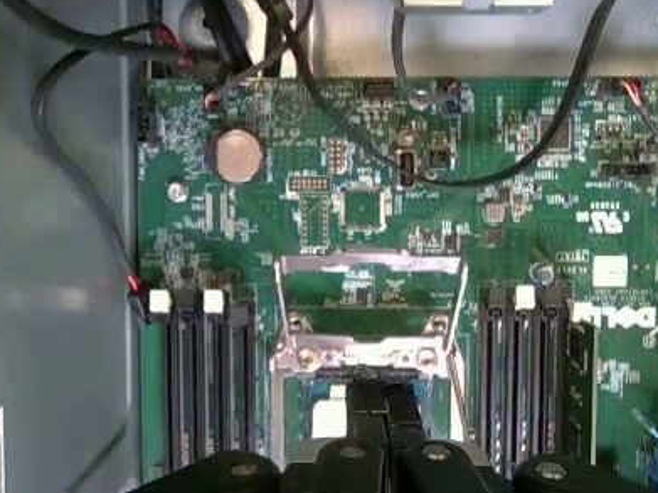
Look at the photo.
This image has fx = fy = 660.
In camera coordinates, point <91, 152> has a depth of 0.219 metres.
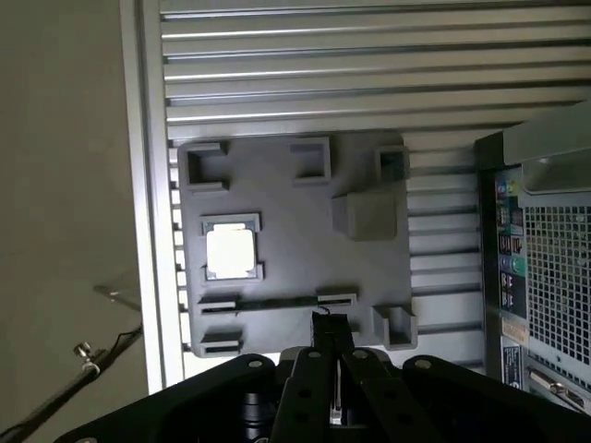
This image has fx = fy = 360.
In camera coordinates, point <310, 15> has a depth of 0.343 metres.
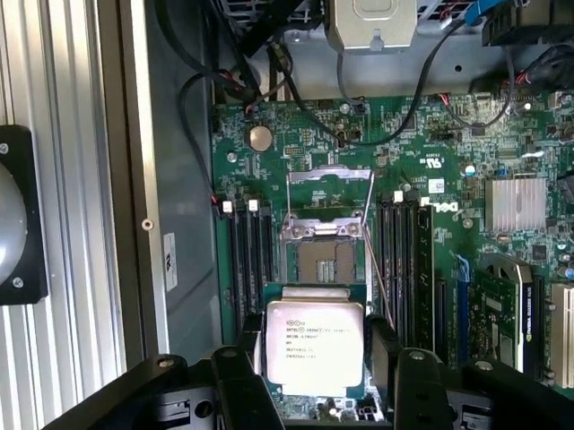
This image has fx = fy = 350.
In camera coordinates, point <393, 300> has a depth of 0.299 metres.
